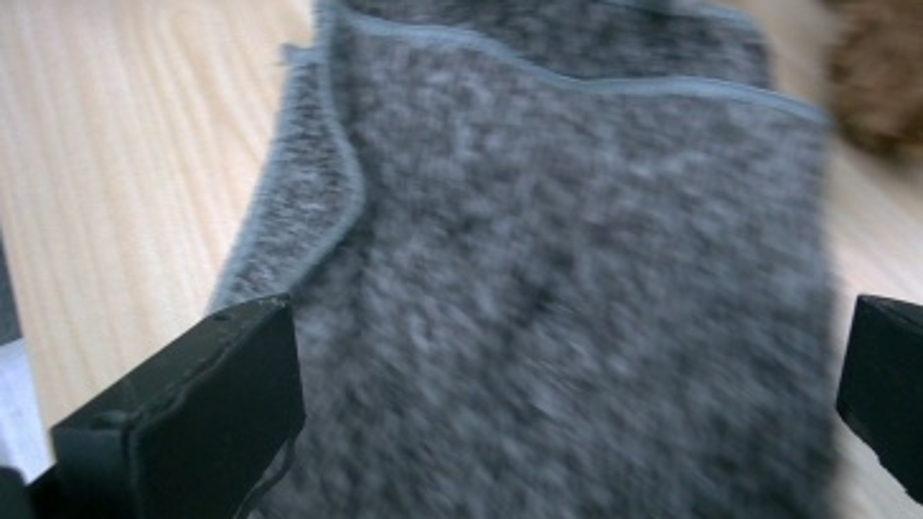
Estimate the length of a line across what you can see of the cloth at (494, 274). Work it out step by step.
True span ≈ 15.5 cm
Opposite edges: (222, 274), (830, 274)
Apparent span = 830 − 222 = 608 px
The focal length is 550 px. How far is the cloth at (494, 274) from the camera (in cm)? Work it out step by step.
Depth = focal length × true span / apparent span = 550 × 15.5 / 608 = 14.0 cm
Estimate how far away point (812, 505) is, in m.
0.106
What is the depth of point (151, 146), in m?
0.166
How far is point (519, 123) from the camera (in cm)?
16.3
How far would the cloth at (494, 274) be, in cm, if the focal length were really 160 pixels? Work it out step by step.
Depth = focal length × true span / apparent span = 160 × 15.5 / 608 = 4.1 cm
